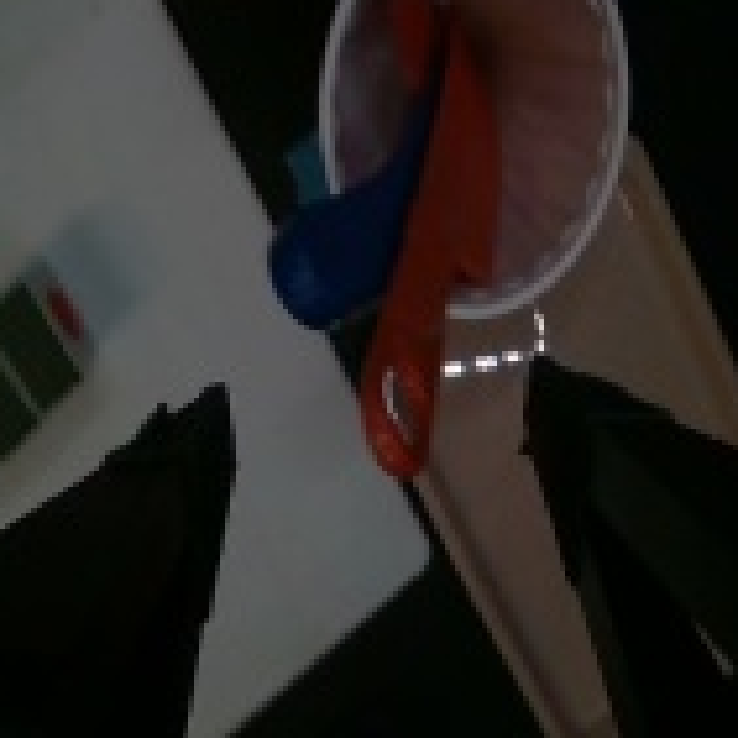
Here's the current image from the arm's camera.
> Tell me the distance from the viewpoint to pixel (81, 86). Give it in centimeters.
33.8 cm.
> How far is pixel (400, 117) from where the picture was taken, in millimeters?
286 mm.
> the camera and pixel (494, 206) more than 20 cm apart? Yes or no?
Yes.
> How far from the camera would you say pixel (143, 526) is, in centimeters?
9.6 cm.
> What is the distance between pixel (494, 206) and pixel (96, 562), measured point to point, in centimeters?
22.6 cm.
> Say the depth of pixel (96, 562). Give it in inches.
3.5 in.
